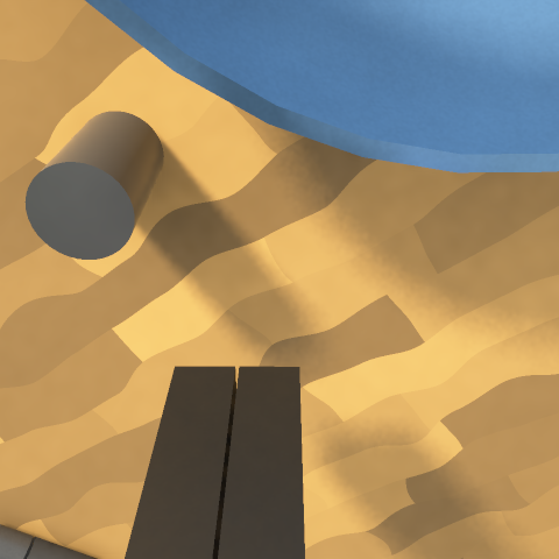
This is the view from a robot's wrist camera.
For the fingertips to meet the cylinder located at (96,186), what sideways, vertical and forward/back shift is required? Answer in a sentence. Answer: From the current fingertip position, the cylinder located at (96,186) is reached by moving 2.2 cm left, 4.9 cm up and 0.3 cm back.
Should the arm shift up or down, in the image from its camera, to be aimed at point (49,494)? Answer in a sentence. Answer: In my own camera frame, to point at point (49,494) I have to go down.
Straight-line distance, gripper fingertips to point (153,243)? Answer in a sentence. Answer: From the fingertips, the distance to point (153,243) comes to 4.2 cm.
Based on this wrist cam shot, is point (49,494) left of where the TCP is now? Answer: yes
